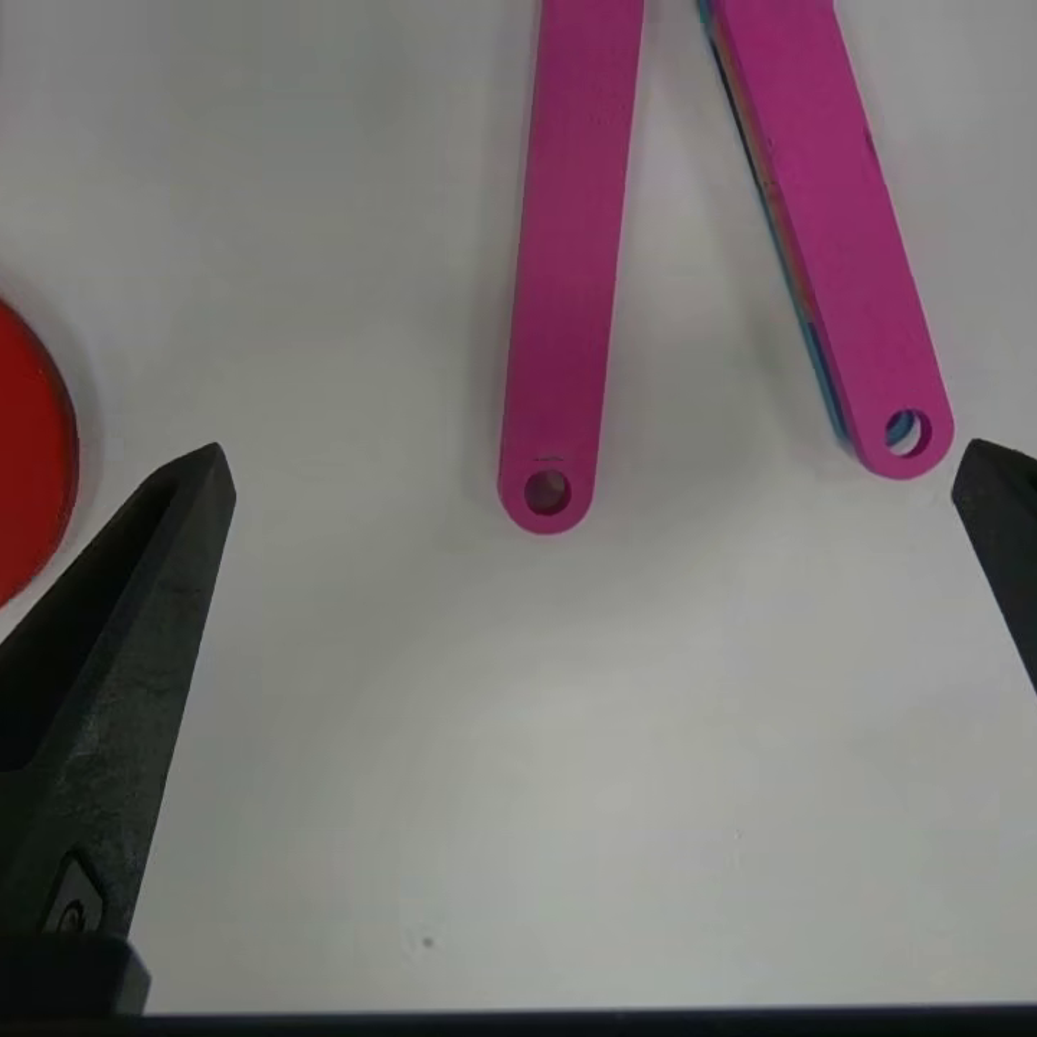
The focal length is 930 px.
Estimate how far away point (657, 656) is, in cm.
19.3
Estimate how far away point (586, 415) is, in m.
0.177
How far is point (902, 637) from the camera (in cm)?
19.9
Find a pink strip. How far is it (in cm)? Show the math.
Pixel: (573, 149)
Opposite edges: (518, 259), (616, 269)
Span in pixels = √((616 − 518)² + (269 − 259)²) = 99 px
Actual span ≈ 1.8 cm
Depth = focal length × actual span ÷ span in pixels = 930 × 1.8 ÷ 99 = 16.9 cm
